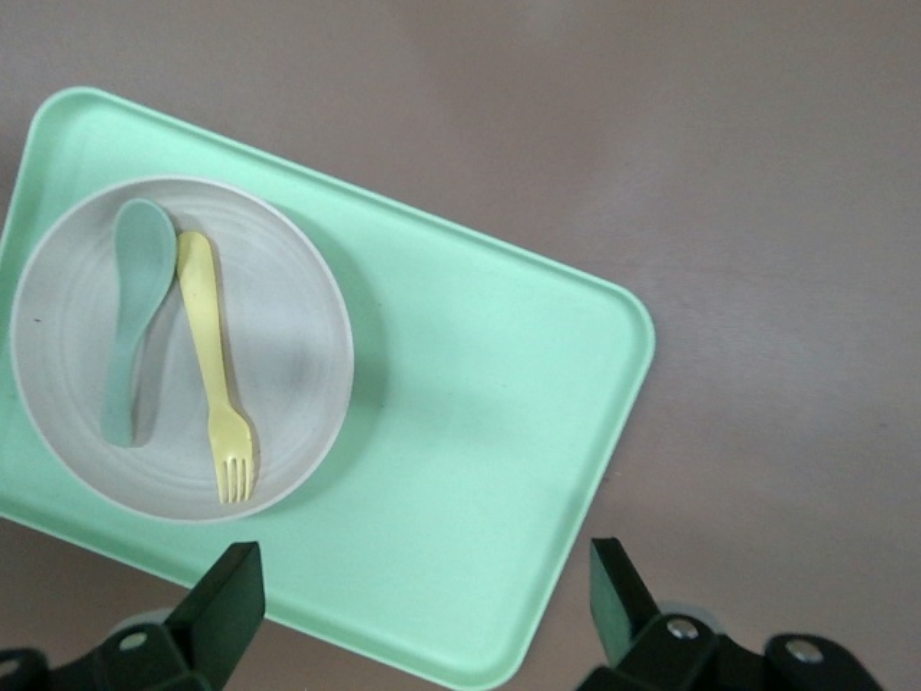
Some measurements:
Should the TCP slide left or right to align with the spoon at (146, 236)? It's left for the spoon at (146, 236).
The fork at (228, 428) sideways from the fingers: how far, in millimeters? Looks like 129mm left.
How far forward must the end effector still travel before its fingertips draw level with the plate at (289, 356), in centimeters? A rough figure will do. I'd say 17cm.
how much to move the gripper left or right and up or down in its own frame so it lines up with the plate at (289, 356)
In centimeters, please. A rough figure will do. Move 9cm left and 4cm up.
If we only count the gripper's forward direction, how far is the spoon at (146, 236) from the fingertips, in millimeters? Looks like 161mm.
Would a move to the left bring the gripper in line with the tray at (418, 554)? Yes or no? Yes
